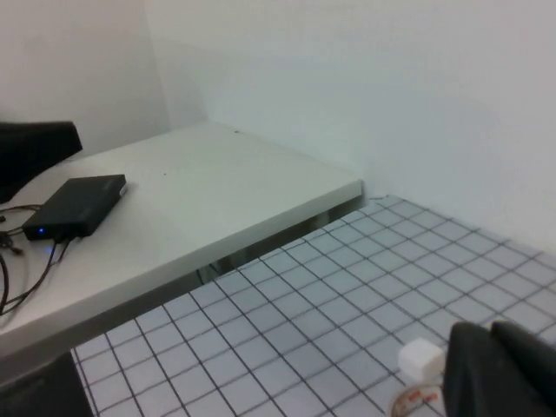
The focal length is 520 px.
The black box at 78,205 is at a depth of 780mm.
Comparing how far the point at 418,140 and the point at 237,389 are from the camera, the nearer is the point at 237,389.
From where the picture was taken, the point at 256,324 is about 550mm away.
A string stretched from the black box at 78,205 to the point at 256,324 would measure 376mm.
